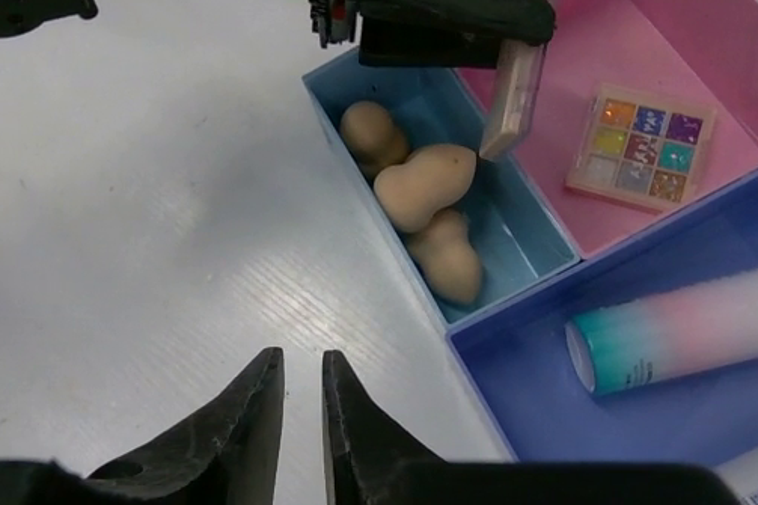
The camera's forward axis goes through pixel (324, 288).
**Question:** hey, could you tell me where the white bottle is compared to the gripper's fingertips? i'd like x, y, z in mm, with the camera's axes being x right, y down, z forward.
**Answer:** [211, 70, 127]

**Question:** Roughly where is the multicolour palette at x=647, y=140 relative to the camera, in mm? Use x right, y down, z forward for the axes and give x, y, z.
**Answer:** [195, -89, 354]

